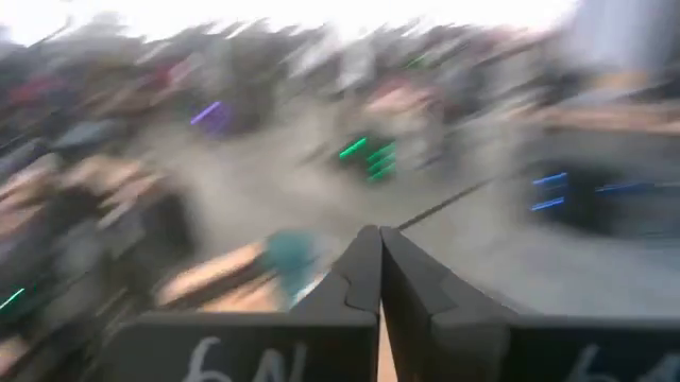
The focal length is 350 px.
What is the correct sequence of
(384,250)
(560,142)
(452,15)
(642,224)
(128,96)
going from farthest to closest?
(128,96)
(452,15)
(560,142)
(642,224)
(384,250)

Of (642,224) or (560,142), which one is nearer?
(642,224)

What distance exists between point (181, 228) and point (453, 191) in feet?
7.646

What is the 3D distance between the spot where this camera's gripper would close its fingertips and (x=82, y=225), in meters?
0.621

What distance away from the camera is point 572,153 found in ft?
8.908

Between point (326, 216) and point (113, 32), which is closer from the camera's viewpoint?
point (326, 216)

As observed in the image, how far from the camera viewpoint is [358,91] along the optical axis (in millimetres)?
3655

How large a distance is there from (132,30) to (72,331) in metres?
3.961

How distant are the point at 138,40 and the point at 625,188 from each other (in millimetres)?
4500

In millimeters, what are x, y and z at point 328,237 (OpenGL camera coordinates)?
(-85, -371, -2728)

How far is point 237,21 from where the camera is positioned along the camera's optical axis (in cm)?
367.5

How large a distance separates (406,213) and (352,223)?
476 millimetres

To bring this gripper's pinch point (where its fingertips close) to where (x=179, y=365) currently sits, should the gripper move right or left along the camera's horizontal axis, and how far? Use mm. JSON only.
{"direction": "left", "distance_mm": 27}

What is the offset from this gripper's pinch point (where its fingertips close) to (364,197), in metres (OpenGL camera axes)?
(0.223, -0.056, -3.109)

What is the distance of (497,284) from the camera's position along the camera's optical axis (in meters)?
2.184

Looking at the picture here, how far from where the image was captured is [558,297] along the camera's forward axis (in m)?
2.035

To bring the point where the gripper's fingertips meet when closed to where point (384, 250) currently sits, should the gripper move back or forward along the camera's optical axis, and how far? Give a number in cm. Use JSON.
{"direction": "back", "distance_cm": 1.9}

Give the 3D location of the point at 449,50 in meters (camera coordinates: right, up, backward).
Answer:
(1.046, 1.324, -3.274)

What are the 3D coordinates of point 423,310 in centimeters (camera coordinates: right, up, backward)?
(1.5, -2.1, -6.1)

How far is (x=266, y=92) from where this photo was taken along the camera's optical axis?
12.944 ft

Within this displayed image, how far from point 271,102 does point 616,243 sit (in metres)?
3.451

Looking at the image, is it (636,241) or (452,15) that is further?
(452,15)

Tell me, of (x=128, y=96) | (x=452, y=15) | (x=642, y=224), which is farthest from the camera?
(x=128, y=96)

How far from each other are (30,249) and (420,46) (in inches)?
136.25

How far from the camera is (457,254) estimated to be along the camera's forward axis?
8.240 ft

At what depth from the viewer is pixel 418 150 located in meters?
3.530

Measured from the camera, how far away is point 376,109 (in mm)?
3616
